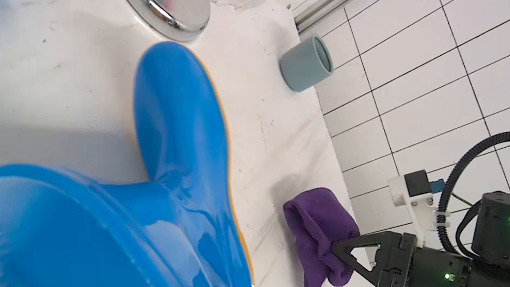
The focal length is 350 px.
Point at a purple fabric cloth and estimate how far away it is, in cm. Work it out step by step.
Location: (322, 222)
Endpoints: (297, 248), (360, 232)
Apparent size = √((360 - 297)² + (248 - 232)²) = 65 px
Physical size ≈ 8.5 cm
Distance = focal length · physical size / apparent size = 350 · 8.5 / 65 = 45.8 cm
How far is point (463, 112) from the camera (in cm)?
66.1
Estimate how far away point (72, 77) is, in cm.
31.0
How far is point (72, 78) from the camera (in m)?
0.309
